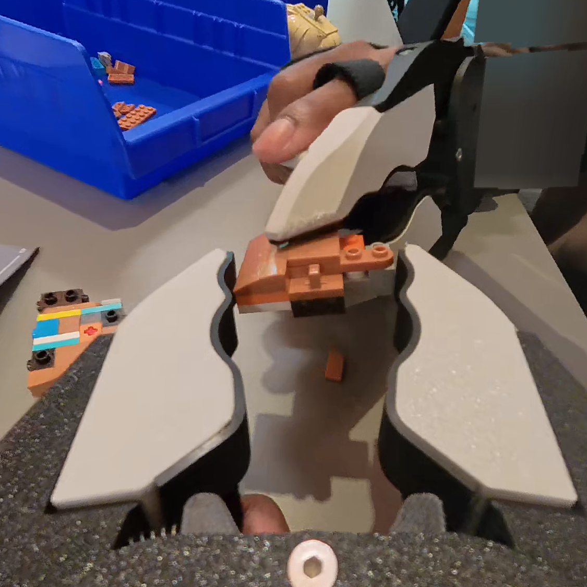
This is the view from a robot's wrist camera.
Q: Quick one: the small loose brown brick near (334, 365) or the surface at (206, 337), which is farther out from the camera? Use a full sentence.
A: Between the surface at (206, 337) and the small loose brown brick near (334, 365), the more distant from the lens is the small loose brown brick near (334, 365).
Q: How distant is the small loose brown brick near (334, 365) from the surface at (292, 190)? Use a full sentence.
A: The segment joining the surface at (292, 190) and the small loose brown brick near (334, 365) has a length of 10.7 centimetres.
Q: How far from the camera would you say the blue bin near (33, 52) is? Use a full sentence.
A: The distance from the camera to the blue bin near (33, 52) is 23.9 centimetres.
Q: Depth reading at the surface at (292, 190)? Use a full sentence.
A: Relative to the camera, the surface at (292, 190) sits at a depth of 13.1 centimetres.
Q: How far off is the surface at (135, 332) from whoever took this picture? Use a full sentence.
A: The distance from the camera to the surface at (135, 332) is 9.4 centimetres.
Q: farther from camera: the surface at (352, 389) than the surface at (318, 250)?
A: yes
Q: Quick one: depth of the surface at (69, 558)? Use a full sentence.
A: The surface at (69, 558) lies at roughly 5.7 centimetres from the camera.
